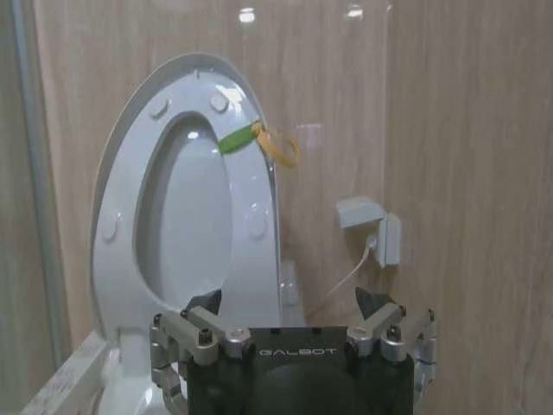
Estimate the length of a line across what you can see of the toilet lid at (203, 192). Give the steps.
Actual span ~ 35.9 cm
Opposite edges: (94, 200), (274, 188)
Span in pixels = sqrt((274 - 94)**2 + (200 - 188)**2) = 180 px
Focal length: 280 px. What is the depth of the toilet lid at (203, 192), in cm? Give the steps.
Depth = focal length * actual span / span in pixels = 280 * 35.9 / 180 = 55.8 cm
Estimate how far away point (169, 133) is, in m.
0.58
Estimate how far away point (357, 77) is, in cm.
82.0
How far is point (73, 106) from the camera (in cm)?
87.6
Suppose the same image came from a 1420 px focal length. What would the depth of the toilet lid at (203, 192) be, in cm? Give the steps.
Depth = focal length * actual span / span in pixels = 1420 * 35.9 / 180 = 283.2 cm
